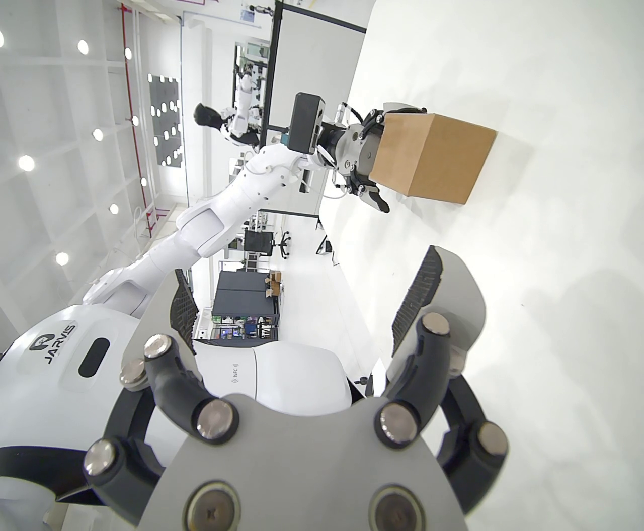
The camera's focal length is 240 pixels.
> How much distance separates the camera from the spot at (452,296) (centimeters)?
7.9 cm or so.
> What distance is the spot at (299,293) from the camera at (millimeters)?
I'd say 4161 mm.
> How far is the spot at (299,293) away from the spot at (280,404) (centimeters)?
377.7 cm
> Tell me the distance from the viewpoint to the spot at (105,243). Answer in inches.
About 180.5 in from the camera.
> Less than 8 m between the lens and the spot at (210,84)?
Yes.
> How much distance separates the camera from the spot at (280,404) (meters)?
It's about 0.408 m away.
